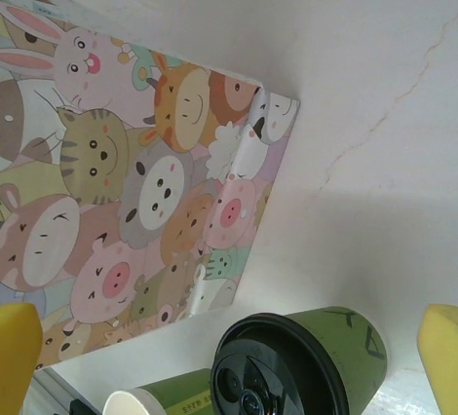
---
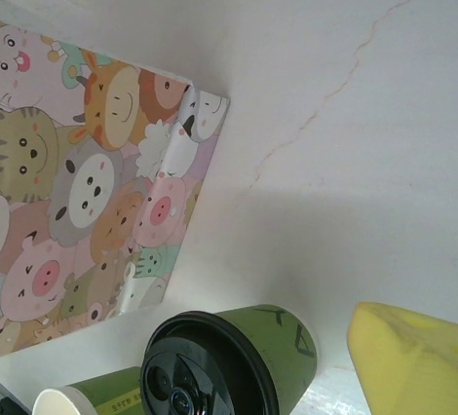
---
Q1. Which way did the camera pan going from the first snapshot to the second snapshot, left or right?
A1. Right.

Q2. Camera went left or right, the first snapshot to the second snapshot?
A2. Right.

